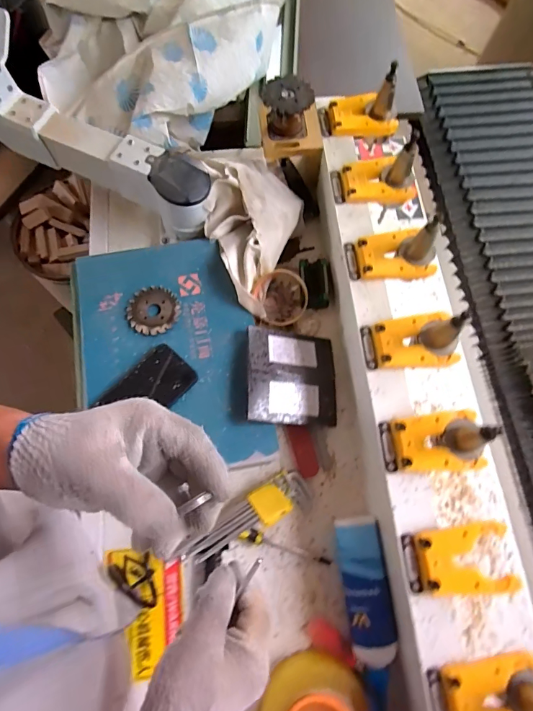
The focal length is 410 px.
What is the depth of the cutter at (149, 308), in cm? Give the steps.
Opposite edges: (125, 310), (180, 310)
Real size across the line of sight ≈ 8.1 cm
Size in the image = 180 - 125 = 55 px
Distance = focal length * real size / size in the image = 410 * 8.1 / 55 = 60.4 cm
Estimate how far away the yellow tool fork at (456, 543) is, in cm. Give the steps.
Opposite edges: (409, 582), (521, 582)
Real size across the line of sight ≈ 12.0 cm
Size in the image = 521 - 409 = 112 px
Distance = focal length * real size / size in the image = 410 * 12.0 / 112 = 43.9 cm
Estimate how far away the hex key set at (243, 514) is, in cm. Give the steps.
Opposite edges: (181, 560), (302, 479)
Real size across the line of sight ≈ 19.0 cm
Size in the image = sqrt((302 - 181)^2 + (560 - 479)^2) = 146 px
Distance = focal length * real size / size in the image = 410 * 19.0 / 146 = 53.4 cm
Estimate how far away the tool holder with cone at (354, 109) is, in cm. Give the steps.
Opposite edges: (321, 126), (397, 78)
Real size across the line of sight ≈ 13.6 cm
Size in the image = sqrt((397 - 321)^2 + (126 - 78)^2) = 90 px
Distance = focal length * real size / size in the image = 410 * 13.6 / 90 = 62.0 cm
